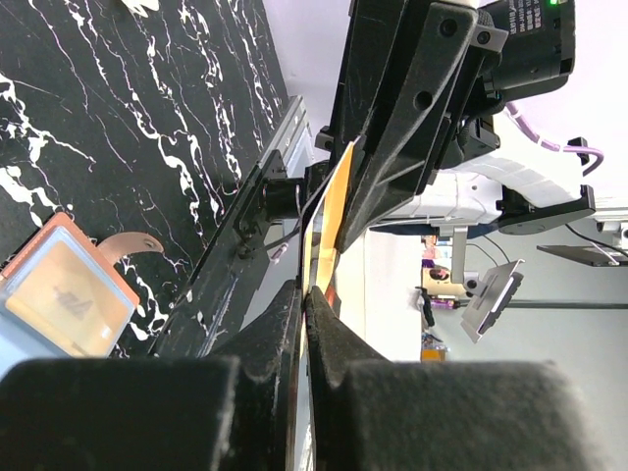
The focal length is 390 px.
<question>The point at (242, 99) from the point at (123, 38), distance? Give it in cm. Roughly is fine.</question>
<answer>23 centimeters or so.</answer>
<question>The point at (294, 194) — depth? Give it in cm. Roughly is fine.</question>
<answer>About 56 centimeters.</answer>
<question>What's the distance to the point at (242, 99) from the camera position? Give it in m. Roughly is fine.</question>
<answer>About 0.54 meters.</answer>
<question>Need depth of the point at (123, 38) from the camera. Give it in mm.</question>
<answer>Its depth is about 326 millimeters.</answer>
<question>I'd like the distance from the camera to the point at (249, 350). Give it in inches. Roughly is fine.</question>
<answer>Its depth is about 3 inches.</answer>
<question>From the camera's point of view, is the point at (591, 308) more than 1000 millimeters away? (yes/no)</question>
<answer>yes</answer>
